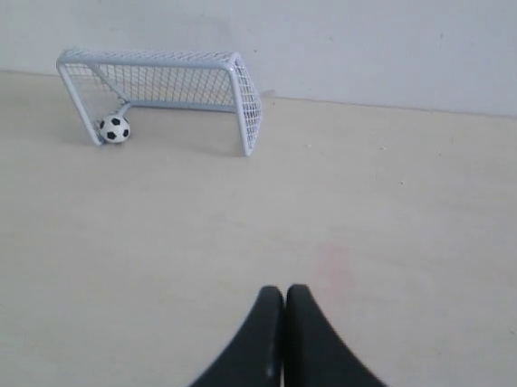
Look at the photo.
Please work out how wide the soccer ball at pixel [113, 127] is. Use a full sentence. The soccer ball at pixel [113, 127] measures 1.4 inches across.
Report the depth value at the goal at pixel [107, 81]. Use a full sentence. By my estimate, the goal at pixel [107, 81] is 22.7 inches from the camera.
